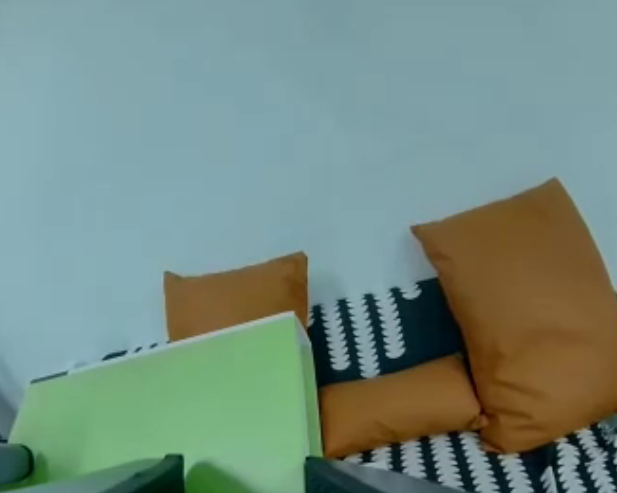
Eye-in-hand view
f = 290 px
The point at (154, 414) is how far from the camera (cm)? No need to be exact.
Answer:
10
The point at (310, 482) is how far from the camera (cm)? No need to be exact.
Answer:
8
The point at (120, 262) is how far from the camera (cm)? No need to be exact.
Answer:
73
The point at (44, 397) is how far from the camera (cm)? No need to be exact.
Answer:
11
